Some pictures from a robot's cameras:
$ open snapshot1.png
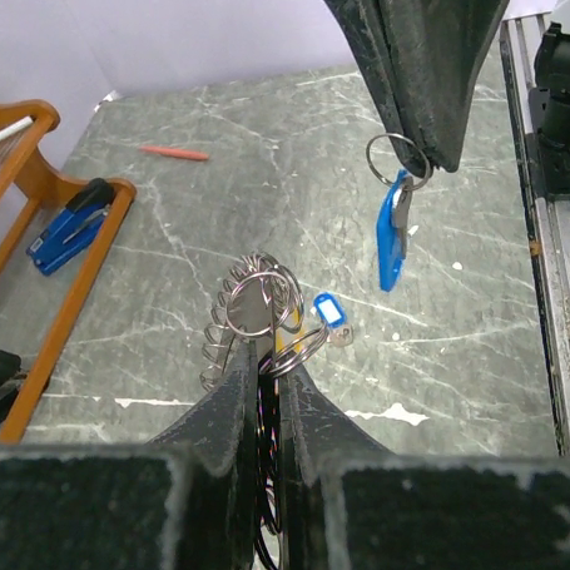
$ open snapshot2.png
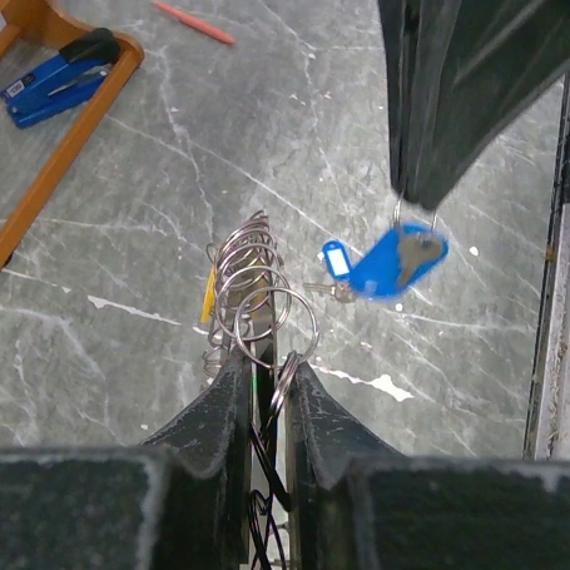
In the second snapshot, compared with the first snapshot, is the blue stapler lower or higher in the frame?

higher

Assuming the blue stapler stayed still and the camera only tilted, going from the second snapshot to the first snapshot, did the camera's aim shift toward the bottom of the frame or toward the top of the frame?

toward the top of the frame

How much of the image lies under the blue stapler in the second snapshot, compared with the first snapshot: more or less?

more

